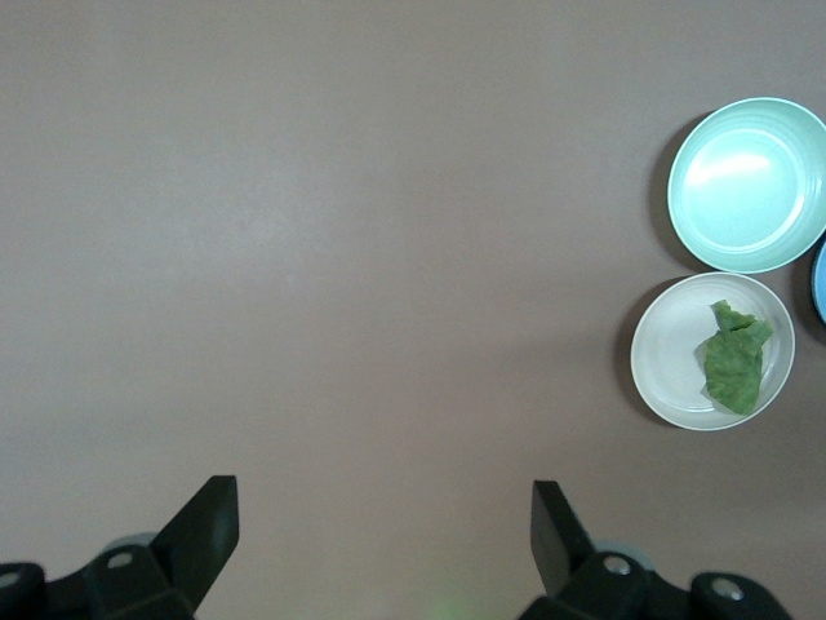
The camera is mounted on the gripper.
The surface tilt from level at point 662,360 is 4°.
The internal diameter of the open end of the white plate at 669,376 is 18.6 cm.
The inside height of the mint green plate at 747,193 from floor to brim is 1.8 cm.
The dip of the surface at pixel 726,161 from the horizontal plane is 2°.
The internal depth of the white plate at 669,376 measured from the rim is 2.2 cm.
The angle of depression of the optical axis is 82°.
